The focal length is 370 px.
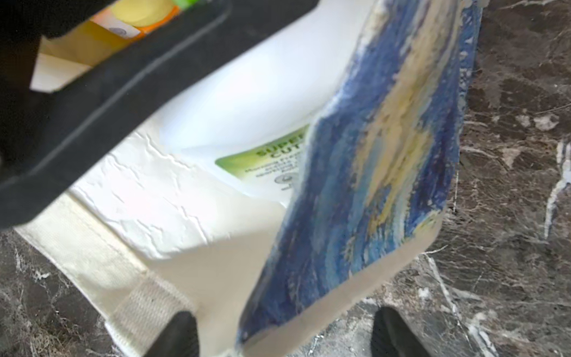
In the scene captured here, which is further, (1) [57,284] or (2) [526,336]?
(1) [57,284]

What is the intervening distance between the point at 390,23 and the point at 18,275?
579 millimetres

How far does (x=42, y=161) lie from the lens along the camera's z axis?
67 millimetres

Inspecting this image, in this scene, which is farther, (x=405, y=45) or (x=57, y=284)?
(x=57, y=284)

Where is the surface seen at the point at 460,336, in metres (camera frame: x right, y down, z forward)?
(0.138, 0.112, 0.307)

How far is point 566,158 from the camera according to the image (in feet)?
0.932

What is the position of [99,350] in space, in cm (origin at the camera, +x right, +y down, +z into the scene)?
(-20.8, 17.4, 43.8)

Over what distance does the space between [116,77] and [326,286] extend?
0.103 metres

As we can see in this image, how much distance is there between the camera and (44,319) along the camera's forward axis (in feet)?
1.550

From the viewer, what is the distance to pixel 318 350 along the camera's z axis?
13.70 inches

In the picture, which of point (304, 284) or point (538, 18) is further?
point (538, 18)

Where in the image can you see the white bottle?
(254, 102)

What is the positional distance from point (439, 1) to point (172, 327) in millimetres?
95

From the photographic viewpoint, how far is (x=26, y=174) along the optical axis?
67mm

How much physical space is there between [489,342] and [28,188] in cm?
32.9

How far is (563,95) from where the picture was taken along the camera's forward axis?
285 mm

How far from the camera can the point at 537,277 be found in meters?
0.290

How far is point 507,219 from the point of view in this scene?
0.978 feet
